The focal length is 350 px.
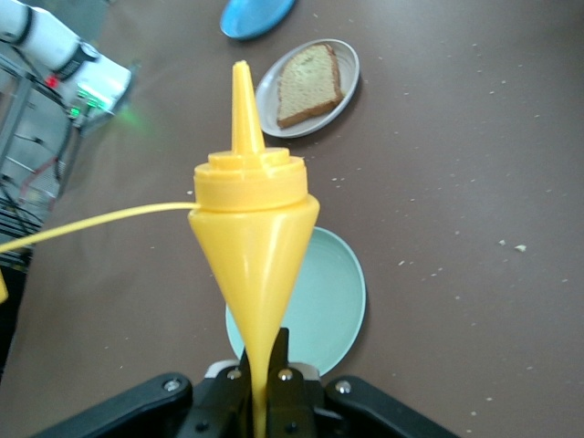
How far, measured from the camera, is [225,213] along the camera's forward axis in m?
0.115

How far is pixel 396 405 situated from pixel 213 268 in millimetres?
71

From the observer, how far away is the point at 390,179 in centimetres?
46.6

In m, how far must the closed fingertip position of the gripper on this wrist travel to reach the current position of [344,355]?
0.247

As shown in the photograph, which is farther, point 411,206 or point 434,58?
point 434,58

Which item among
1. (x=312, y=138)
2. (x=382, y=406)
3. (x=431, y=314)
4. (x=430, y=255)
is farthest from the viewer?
(x=312, y=138)

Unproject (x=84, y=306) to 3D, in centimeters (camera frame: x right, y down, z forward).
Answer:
(-41.2, 16.8, 68.7)

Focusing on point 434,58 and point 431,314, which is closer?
point 431,314

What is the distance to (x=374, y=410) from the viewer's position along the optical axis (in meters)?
0.098

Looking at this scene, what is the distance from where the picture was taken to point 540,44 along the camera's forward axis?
43.7 centimetres

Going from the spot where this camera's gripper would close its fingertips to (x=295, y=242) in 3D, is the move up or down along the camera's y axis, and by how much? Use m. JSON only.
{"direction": "up", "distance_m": 0.052}

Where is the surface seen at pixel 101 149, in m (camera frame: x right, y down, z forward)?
(-0.504, -0.187, 0.917)

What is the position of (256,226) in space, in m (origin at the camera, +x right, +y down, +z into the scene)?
(-0.012, 0.002, 0.112)

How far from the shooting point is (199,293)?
55.4 cm

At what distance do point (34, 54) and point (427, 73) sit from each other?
0.905 metres

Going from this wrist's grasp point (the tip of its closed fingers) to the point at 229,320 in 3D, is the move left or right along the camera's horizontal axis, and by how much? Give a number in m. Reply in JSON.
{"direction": "left", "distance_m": 0.077}

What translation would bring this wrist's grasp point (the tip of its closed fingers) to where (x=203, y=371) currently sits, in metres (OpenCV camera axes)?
(-0.117, 0.152, 0.328)

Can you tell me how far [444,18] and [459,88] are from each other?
0.142 metres

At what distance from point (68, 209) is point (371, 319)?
2.664 ft

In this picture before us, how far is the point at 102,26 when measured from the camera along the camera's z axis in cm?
131.8

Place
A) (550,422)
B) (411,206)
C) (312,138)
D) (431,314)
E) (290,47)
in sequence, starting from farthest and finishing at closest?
(290,47), (312,138), (411,206), (431,314), (550,422)

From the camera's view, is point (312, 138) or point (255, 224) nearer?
point (255, 224)

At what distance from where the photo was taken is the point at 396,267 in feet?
1.364

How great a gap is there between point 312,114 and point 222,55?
1.219 ft

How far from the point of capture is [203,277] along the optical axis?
563 millimetres

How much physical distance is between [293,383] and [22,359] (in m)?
0.859

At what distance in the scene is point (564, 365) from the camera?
1.012ft
